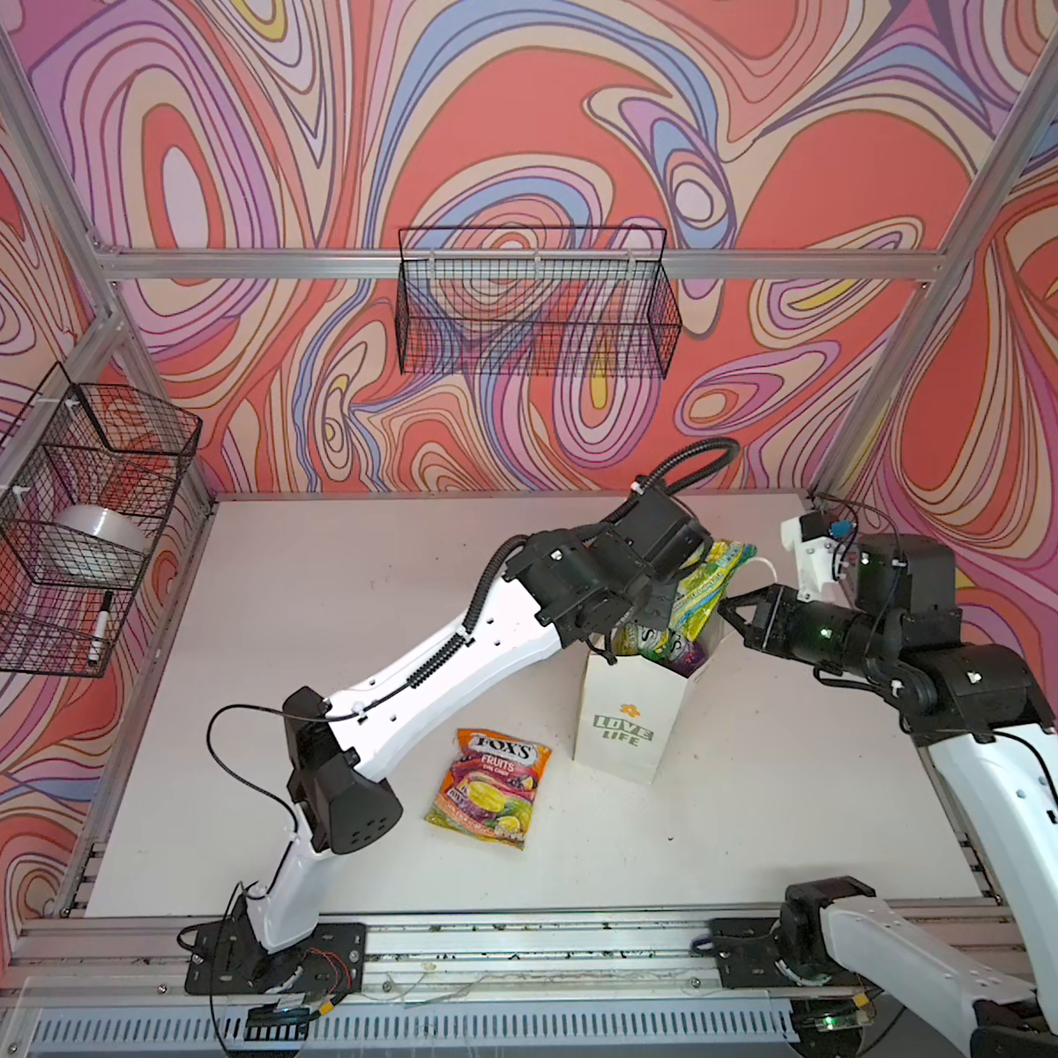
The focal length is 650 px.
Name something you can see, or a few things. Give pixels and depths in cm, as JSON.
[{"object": "orange fruits candy bag", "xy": [489, 782], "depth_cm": 84.8}, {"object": "aluminium front rail", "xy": [48, 960], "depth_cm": 75.6}, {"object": "silver tape roll", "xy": [107, 522], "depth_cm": 75.4}]
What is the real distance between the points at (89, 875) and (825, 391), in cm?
133.0
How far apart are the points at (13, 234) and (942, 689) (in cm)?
106.0
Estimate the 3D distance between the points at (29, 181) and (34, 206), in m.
0.028
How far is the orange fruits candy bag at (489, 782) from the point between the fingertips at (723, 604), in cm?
37.9
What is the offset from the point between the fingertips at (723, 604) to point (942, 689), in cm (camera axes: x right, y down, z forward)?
6.2, 4.1, -25.4
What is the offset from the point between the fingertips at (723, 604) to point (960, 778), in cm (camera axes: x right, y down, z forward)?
7.3, 10.4, -25.5
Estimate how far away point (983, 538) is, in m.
0.866
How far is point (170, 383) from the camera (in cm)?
106.5
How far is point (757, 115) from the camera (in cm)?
81.7
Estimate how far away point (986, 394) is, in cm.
86.8
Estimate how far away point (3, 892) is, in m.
0.743
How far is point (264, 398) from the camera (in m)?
1.116
